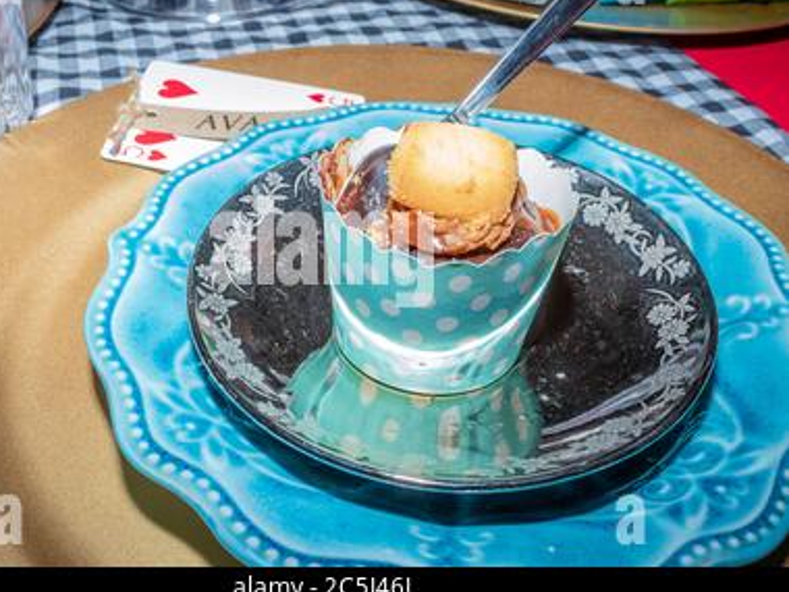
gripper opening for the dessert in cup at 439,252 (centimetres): 7
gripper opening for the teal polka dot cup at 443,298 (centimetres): 6
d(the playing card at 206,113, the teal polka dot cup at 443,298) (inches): 6
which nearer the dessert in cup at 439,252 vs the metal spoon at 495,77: dessert in cup
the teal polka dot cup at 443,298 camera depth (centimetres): 35
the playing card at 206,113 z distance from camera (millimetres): 461
